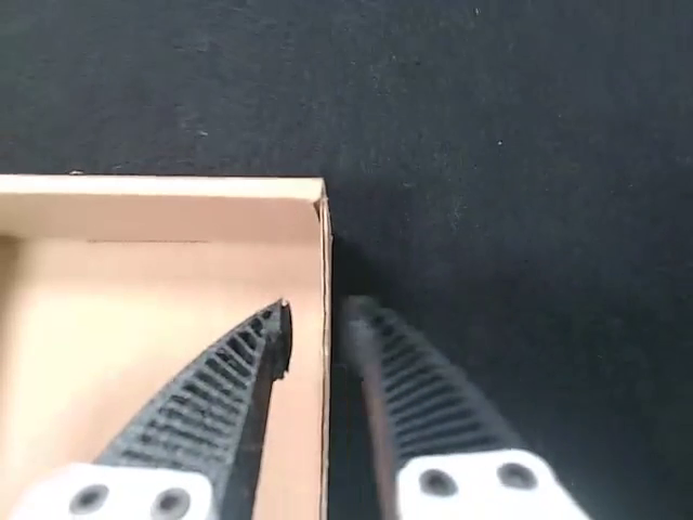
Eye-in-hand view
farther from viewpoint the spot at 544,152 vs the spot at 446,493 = The spot at 544,152
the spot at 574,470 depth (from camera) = 7.0 inches
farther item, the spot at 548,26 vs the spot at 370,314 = The spot at 548,26
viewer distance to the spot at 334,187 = 8.4 inches
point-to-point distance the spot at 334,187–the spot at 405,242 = 1.5 inches
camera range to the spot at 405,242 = 8.0 inches
